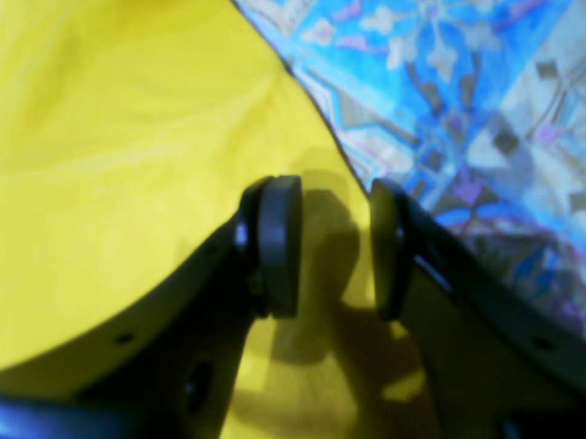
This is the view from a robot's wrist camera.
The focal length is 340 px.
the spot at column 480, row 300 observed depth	6cm.
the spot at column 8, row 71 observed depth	18cm.
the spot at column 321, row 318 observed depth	12cm.
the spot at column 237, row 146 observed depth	14cm.
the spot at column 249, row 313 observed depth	10cm.
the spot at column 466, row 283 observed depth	7cm.
